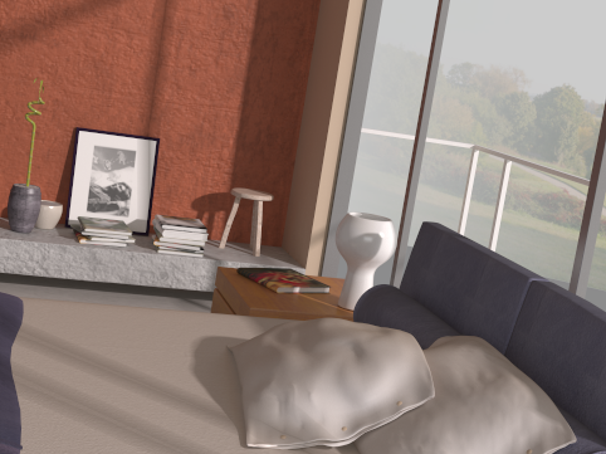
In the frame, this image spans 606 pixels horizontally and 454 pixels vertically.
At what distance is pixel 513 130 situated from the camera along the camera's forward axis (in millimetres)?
22692

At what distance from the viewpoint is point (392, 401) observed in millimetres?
2595

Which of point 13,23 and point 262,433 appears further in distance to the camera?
point 13,23

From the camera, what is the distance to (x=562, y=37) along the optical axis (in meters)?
22.1

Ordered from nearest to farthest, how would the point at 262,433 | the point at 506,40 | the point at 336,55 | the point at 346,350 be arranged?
the point at 262,433
the point at 346,350
the point at 336,55
the point at 506,40

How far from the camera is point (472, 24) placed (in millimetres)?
22872

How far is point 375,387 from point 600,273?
2041 centimetres

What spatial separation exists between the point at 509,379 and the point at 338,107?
363 centimetres

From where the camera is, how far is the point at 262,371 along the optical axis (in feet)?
9.18

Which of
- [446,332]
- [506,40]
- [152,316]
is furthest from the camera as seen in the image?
[506,40]

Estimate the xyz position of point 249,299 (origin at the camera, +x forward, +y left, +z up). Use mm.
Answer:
(3942, 185, -256)

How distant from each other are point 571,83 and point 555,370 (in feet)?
66.4

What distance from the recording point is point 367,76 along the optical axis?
6005 millimetres

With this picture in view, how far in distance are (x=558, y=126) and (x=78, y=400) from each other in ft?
67.5

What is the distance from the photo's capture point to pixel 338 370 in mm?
2686

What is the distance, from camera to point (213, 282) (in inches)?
238

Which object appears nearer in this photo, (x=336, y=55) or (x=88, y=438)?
(x=88, y=438)

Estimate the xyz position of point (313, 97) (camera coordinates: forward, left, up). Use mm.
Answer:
(6395, -63, 742)

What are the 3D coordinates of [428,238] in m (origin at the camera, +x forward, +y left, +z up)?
(3.67, -0.41, -0.04)

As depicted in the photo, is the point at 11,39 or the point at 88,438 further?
the point at 11,39

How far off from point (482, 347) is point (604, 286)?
66.2 ft

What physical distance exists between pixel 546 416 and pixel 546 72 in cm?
2070

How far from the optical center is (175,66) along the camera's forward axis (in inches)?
250
